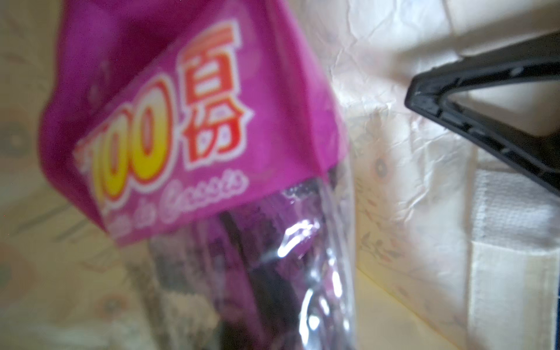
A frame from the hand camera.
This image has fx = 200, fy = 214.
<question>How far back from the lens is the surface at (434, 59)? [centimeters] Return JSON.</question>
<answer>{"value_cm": 9.2}</answer>
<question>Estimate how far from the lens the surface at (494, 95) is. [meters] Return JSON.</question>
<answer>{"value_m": 0.087}</answer>
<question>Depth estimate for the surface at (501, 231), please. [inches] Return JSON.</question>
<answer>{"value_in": 4.2}</answer>
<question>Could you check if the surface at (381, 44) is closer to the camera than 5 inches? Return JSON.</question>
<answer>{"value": true}</answer>
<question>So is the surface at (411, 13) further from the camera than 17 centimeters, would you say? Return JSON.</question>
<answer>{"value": false}</answer>
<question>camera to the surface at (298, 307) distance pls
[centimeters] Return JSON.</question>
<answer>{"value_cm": 7.1}</answer>
